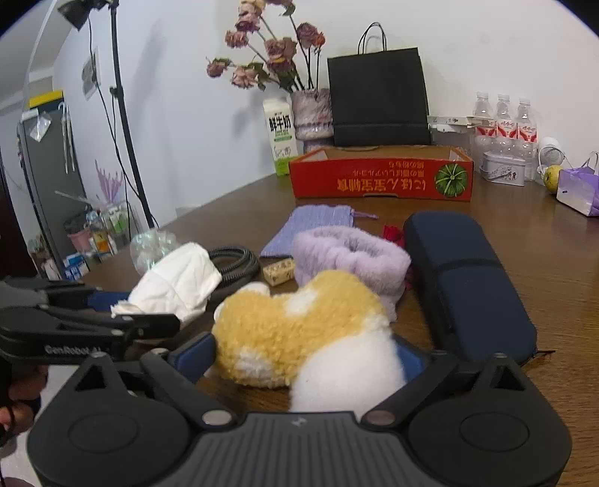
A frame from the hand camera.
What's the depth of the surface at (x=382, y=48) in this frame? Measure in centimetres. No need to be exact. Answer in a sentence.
It's roughly 57 cm from the lens.
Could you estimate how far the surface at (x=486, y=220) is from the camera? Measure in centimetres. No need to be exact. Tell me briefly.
Roughly 33 cm.
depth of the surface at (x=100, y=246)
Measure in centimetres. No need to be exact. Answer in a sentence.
I'd say 165 cm.
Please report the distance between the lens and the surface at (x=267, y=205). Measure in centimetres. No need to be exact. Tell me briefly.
Roughly 51 cm from the viewpoint.
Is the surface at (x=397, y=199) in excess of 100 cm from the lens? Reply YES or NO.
NO
